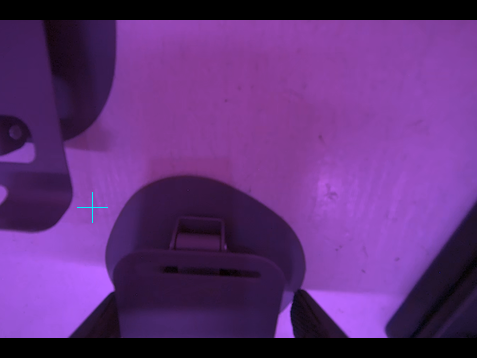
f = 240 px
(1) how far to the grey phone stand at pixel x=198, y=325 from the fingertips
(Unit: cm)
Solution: About 0.9 cm.
